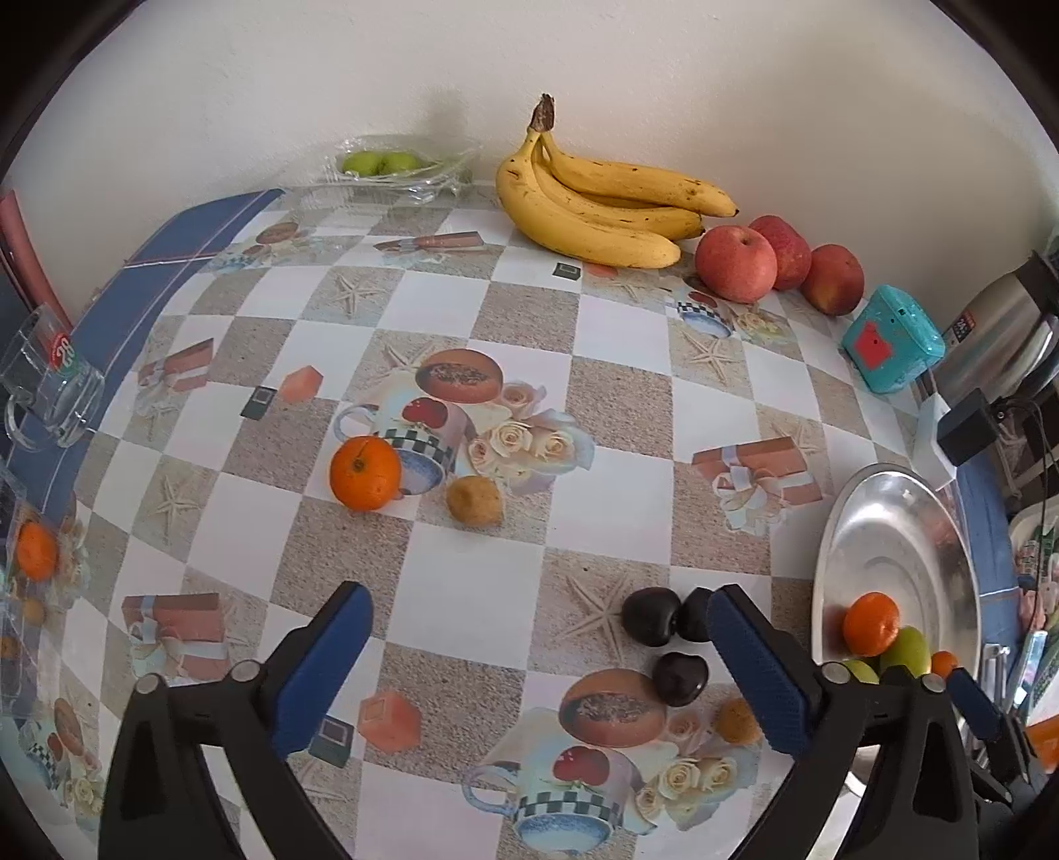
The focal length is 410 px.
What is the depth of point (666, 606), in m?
0.165
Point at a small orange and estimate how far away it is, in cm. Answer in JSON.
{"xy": [862, 640], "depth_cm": 16.3}
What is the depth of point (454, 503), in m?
0.186
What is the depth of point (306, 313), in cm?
24.9
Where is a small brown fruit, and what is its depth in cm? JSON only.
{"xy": [472, 497], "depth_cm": 18.2}
